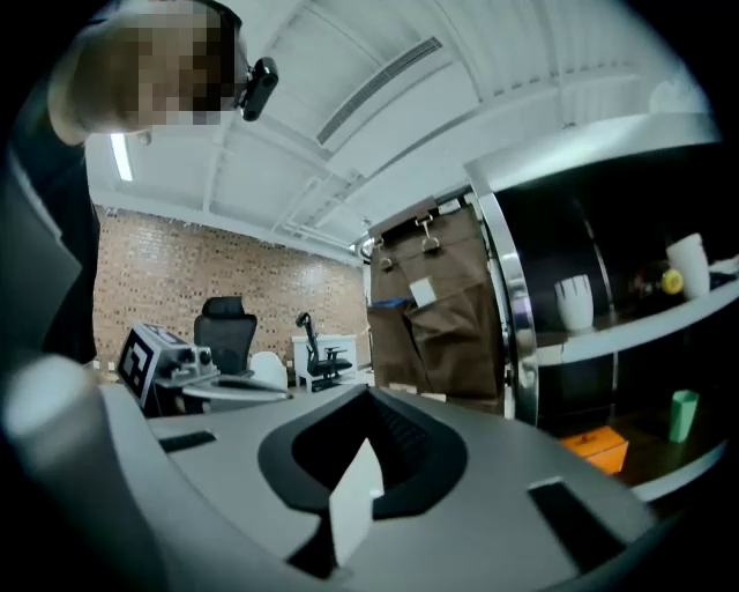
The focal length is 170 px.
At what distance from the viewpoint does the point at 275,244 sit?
8.707 feet

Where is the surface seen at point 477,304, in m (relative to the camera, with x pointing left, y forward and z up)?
(-0.144, 0.213, -0.013)

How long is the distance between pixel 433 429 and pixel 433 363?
22.1cm

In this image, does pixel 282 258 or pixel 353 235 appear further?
pixel 353 235

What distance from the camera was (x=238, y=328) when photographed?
42.10 inches

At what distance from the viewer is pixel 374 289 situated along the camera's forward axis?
0.406m

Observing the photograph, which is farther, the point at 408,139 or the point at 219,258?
the point at 219,258

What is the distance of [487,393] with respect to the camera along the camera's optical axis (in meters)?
0.211

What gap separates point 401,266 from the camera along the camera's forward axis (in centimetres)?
34.1

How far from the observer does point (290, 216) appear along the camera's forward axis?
2379 mm

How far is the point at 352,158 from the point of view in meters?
1.538

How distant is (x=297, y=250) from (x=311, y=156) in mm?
1636

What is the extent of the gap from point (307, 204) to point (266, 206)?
63.0 cm

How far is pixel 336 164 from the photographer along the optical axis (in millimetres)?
1598

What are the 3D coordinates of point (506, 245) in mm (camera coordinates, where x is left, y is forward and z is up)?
(-180, 193, 65)

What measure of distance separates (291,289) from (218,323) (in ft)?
5.677

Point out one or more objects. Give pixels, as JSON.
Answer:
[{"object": "white paper card", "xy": [355, 500]}]

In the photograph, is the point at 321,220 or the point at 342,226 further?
the point at 342,226
